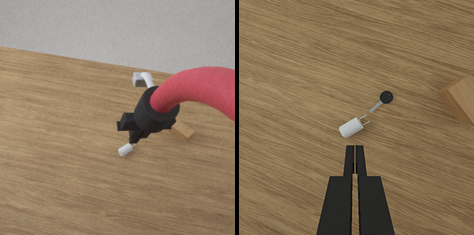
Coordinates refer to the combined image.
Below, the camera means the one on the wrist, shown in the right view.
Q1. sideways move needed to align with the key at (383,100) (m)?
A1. right by 0.054 m

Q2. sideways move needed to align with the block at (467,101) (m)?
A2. right by 0.174 m

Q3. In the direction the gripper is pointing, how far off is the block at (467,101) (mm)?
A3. 54 mm

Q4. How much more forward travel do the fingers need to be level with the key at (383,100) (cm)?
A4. 9.4 cm

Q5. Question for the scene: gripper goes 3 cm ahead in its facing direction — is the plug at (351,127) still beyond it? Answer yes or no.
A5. yes

